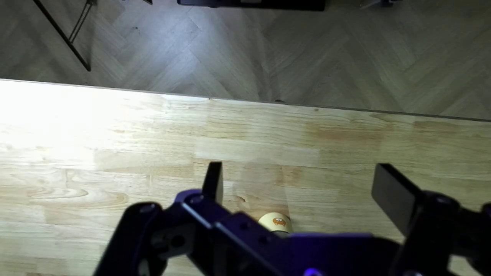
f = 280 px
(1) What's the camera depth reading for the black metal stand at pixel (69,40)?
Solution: 136.4 cm
